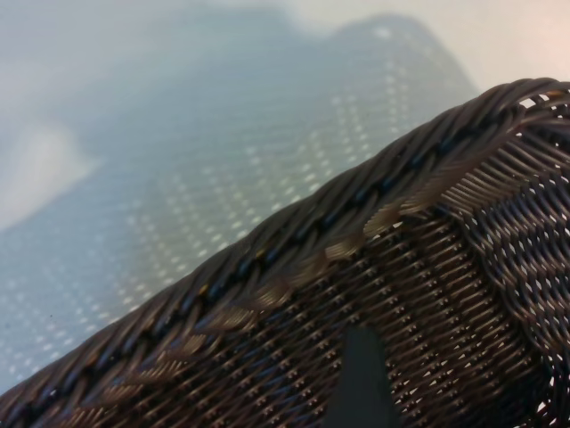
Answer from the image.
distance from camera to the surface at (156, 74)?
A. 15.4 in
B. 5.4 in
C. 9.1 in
C
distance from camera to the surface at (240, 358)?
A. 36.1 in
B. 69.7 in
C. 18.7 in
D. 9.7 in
D
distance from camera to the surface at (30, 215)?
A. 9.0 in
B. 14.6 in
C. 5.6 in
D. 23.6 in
A
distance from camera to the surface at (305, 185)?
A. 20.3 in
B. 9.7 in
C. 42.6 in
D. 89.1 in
B
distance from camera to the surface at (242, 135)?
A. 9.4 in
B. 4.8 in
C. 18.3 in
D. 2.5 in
A
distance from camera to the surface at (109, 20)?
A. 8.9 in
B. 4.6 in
A
